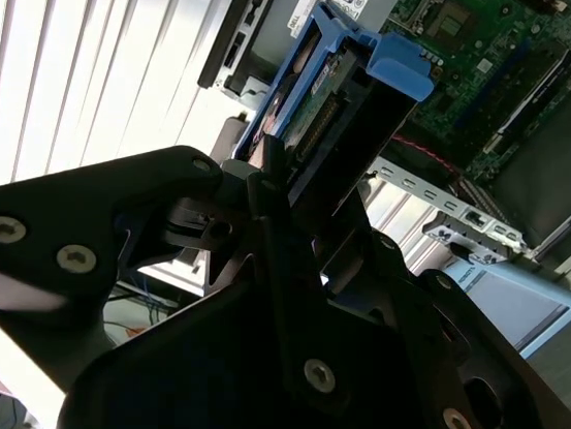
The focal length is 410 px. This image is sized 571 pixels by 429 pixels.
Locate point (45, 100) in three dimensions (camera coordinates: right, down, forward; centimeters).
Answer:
(-29.1, -13.8, 48.1)

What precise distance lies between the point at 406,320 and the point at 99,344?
62 mm

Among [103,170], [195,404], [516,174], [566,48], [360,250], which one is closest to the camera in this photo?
[195,404]

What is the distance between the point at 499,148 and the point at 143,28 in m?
0.426

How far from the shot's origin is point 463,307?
11.4 cm

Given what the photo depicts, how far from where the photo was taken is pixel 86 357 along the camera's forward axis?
0.067 m

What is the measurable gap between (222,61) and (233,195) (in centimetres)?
21.3

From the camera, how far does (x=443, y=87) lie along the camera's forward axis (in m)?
0.448

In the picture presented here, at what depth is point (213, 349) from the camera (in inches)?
2.73

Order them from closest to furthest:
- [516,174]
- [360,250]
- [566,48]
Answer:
[360,250]
[566,48]
[516,174]

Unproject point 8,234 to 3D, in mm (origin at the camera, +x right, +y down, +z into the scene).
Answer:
(-47, 3, 67)

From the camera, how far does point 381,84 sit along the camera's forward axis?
4.63 inches

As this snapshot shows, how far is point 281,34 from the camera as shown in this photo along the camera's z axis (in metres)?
0.294

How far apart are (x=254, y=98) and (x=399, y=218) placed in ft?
1.065

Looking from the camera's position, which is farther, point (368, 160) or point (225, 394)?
point (368, 160)

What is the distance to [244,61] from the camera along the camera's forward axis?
29.8cm

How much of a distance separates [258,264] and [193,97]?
0.426 metres

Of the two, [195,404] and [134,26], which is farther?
[134,26]

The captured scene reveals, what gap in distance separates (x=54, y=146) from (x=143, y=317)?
1.252 metres

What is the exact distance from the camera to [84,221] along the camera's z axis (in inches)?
3.01

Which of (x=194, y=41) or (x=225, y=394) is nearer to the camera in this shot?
(x=225, y=394)

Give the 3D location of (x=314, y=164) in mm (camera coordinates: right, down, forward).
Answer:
(9, -16, 130)

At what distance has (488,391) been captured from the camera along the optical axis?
100 millimetres
